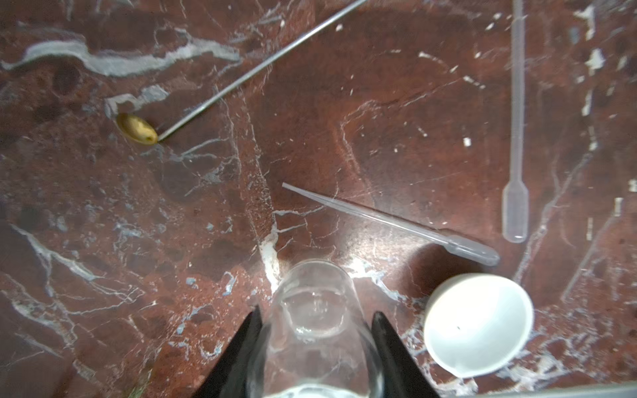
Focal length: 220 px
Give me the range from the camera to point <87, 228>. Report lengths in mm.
138 mm
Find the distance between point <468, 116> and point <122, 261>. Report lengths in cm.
23 cm
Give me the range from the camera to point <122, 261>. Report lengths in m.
0.14 m
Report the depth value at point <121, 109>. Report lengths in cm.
13 cm
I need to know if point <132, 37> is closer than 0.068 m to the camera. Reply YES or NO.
NO
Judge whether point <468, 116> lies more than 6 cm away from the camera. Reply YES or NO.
YES
